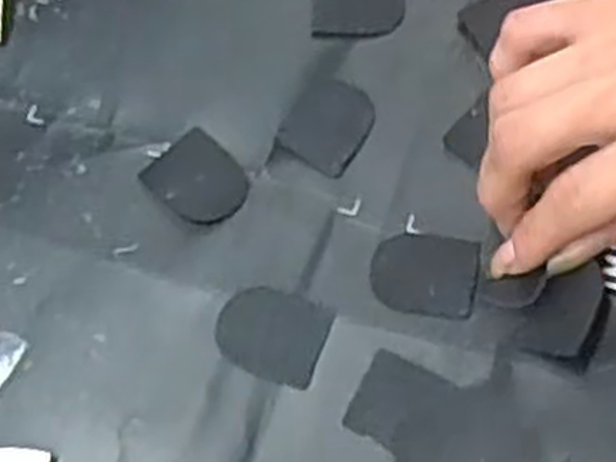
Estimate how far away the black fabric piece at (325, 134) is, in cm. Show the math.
Edges: (353, 85), (303, 164)
True span ≈ 3.3 cm
Span in pixels = sqrt((353 - 303)^2 + (164 - 85)^2) = 93 px
Focal length ≈ 1070 px
Depth = focal length * true span / span in pixels = 1070 * 3.3 / 93 = 38.0 cm
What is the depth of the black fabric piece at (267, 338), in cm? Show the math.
Edges: (219, 313), (321, 353)
True span ≈ 3.5 cm
Span in pixels = sqrt((321 - 219)^2 + (353 - 313)^2) = 110 px
Depth = focal length * true span / span in pixels = 1070 * 3.5 / 110 = 34.0 cm
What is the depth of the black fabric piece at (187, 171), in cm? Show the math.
Edges: (167, 148), (231, 217)
True span ≈ 3.2 cm
Span in pixels = sqrt((231 - 167)^2 + (217 - 148)^2) = 94 px
Depth = focal length * true span / span in pixels = 1070 * 3.2 / 94 = 36.4 cm
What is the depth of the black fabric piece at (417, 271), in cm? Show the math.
Edges: (369, 276), (477, 276)
True span ≈ 3.6 cm
Span in pixels = 477 - 369 = 108 px
Depth = focal length * true span / span in pixels = 1070 * 3.6 / 108 = 35.7 cm
